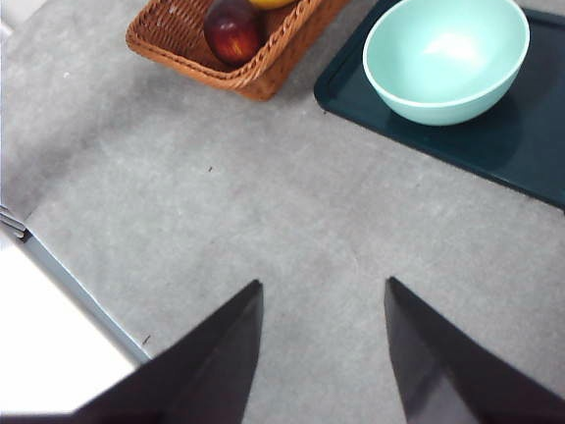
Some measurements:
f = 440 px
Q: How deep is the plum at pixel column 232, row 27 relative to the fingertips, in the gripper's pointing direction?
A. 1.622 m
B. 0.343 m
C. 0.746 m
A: B.
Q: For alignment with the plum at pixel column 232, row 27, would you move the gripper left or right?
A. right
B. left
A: B.
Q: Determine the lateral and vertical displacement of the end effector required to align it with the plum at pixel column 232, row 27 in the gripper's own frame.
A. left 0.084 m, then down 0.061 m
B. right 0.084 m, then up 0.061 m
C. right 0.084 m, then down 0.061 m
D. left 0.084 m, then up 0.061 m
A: D.
